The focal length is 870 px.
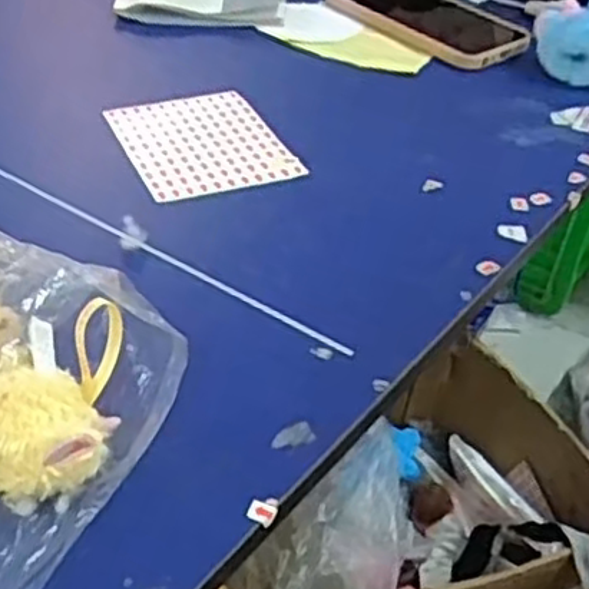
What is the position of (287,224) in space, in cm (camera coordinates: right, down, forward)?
(-0.5, -4.0, 51.1)

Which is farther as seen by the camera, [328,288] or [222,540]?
[328,288]

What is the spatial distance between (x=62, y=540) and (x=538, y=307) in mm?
1093

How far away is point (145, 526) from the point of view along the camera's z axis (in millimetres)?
335

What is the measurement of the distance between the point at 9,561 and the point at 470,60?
0.525 metres

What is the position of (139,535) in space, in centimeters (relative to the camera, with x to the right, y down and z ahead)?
(-6.0, 9.4, 33.2)

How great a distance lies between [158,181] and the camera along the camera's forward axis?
1.764ft

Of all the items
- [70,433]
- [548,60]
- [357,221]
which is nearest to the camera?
[70,433]

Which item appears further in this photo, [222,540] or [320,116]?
[320,116]

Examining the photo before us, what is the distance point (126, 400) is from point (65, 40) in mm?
440

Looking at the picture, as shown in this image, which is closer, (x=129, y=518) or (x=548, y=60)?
(x=129, y=518)

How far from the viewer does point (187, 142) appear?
574 millimetres

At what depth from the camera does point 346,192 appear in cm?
53.9

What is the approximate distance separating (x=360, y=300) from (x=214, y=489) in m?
0.151

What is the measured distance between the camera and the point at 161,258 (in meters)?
0.478

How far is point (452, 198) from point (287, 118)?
0.125 meters

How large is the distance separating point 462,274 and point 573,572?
1.200ft

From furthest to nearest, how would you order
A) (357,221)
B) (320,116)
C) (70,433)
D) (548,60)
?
1. (548,60)
2. (320,116)
3. (357,221)
4. (70,433)

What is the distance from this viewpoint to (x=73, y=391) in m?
0.349

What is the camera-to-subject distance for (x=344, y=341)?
1.436 ft

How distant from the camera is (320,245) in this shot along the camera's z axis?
1.633 ft

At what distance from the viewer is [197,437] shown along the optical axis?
37.4 cm

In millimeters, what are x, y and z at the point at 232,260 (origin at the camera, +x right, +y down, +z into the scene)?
(-34, -19, 480)
